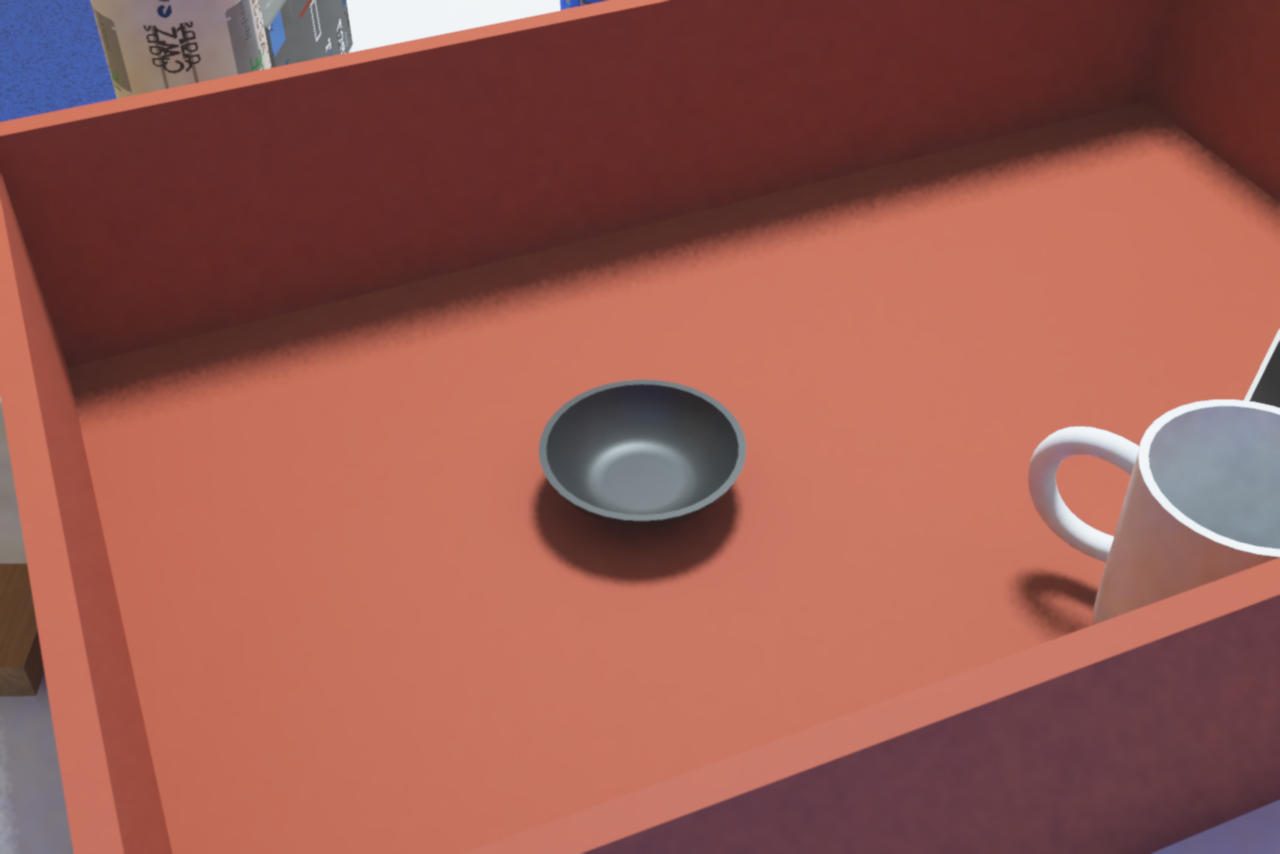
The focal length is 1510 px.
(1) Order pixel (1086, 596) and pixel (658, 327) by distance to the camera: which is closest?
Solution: pixel (1086, 596)
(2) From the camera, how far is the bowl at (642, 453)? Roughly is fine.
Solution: around 618 millimeters
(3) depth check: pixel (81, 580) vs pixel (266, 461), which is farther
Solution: pixel (266, 461)
